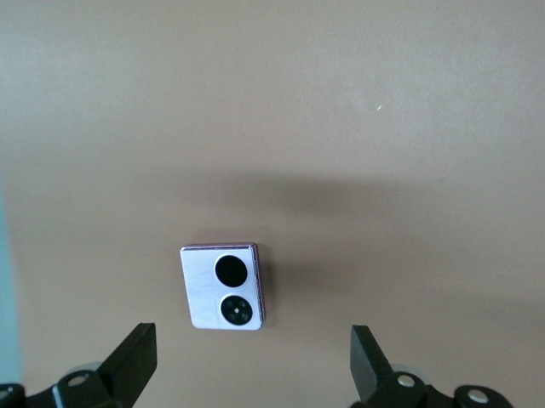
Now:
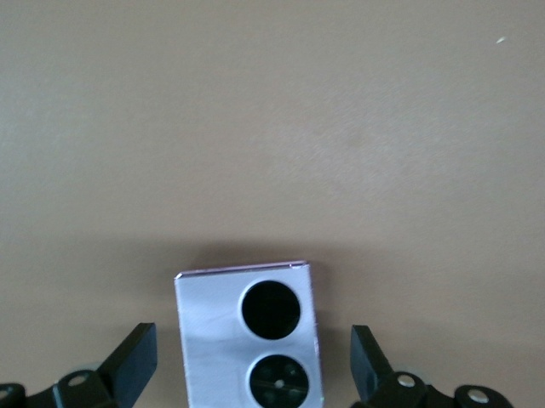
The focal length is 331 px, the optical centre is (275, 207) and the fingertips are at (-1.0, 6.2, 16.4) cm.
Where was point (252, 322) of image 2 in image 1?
[221, 276]
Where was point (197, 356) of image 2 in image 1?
[193, 293]
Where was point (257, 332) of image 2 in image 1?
[224, 282]
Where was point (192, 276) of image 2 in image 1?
[189, 250]
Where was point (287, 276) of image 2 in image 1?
[239, 253]
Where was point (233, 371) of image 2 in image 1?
[212, 302]
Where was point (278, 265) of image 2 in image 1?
[235, 247]
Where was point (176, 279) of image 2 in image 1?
[181, 250]
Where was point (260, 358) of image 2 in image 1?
[226, 296]
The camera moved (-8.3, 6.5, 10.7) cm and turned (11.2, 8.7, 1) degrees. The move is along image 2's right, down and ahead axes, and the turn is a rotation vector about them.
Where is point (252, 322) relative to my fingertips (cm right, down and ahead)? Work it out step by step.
Match in image 1: (221, 276)
Lens distortion: small
Without the rotation = (221, 276) rotated by (-11.2, -8.7, -1) degrees = (164, 353)
Parallax in x = 164 − 252 = -88 px
Pixels from centre = 164 − 275 = -111 px
Depth = (focal length × move right − pixels from centre × move ahead) / parallax = (331 × (-8.3) − (-111) × 10.7) / (-88) = (-2747.3 − (-1187.7)) / (-88) = -1559.6 / (-88) = 17.7 cm
Right of the camera = (x − centre x) × depth / focal length = (252 − 275) × 17.7 / 331 = -1.2 cm
Down from the camera = (y − centre y) × depth / focal length = (322 − 207) × 17.7 / 331 = 6.1 cm
Offset = (right, down, depth) − fingertips = (-1.2, 6.1, 17.7) − (-1.0, 6.2, 16.4) = (-0.2, -0.1, 1.3) cm
Between the fingers? maybe
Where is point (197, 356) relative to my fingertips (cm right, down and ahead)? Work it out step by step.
Match in image 1: (193, 293)
Lens distortion: small
Without the rotation = (193, 293) rotated by (-11.2, -8.7, -1) degrees = (130, 376)
Parallax in x = 130 − 197 = -67 px
Pixels from centre = 130 − 275 = -145 px
Depth = (focal length × move right − pixels from centre × move ahead) / parallax = (331 × (-8.3) − (-145) × 10.7) / (-67) = (-2747.3 − (-1551.5)) / (-67) = -1195.8 / (-67) = 17.8 cm
Right of the camera = (x − centre x) × depth / focal length = (197 − 275) × 17.8 / 331 = -4.2 cm
Down from the camera = (y − centre y) × depth / focal length = (356 − 207) × 17.8 / 331 = 8.0 cm
Offset = (right, down, depth) − fingertips = (-4.2, 8.0, 17.8) − (-1.0, 6.2, 16.4) = (-3.2, 1.8, 1.4) cm
Between the fingers? no
